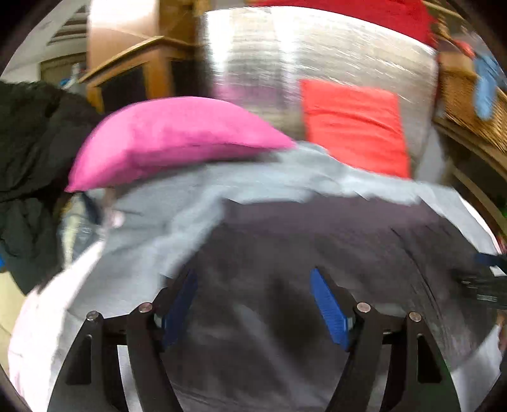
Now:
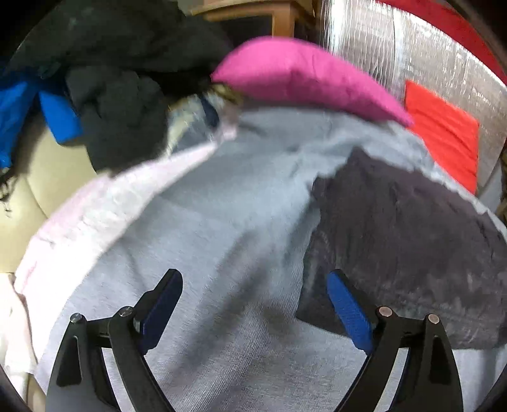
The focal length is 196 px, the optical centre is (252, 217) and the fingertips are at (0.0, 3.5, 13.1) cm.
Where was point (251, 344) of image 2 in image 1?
out of view
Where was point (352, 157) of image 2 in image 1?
[227, 212]
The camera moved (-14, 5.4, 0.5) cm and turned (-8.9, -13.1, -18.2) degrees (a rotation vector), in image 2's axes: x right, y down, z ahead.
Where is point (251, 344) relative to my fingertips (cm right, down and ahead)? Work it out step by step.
In image 1: out of view, so can't triangulate
Depth ~ 14.0 cm
Right of the camera ~ -0.1 cm
Down from the camera ~ 10.7 cm
From the fingertips = (right, down, depth) - fingertips = (-0.1, 10.7, 14.0) - (0.0, 3.5, 13.1) = (-0.1, 7.2, 0.9) cm
Would the fingertips close on that exact spot? no
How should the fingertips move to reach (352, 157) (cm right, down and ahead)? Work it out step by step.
In image 1: (227, 212)
Lens distortion: too large to triangulate
Depth ~ 27.7 cm
Right of the camera ~ 16.4 cm
Down from the camera ~ -9.8 cm
From the fingertips = (right, down, depth) - fingertips = (16.4, -9.8, 27.7) - (0.0, 3.5, 13.1) = (16.4, -13.3, 14.6) cm
Would the fingertips close on that exact spot? no
